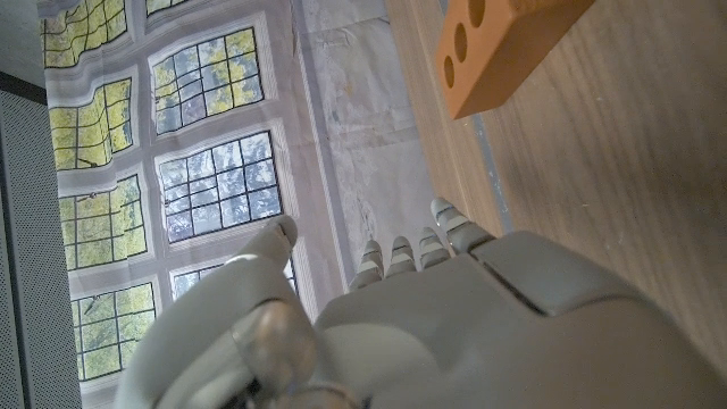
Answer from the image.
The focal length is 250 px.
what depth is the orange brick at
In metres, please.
0.13 m
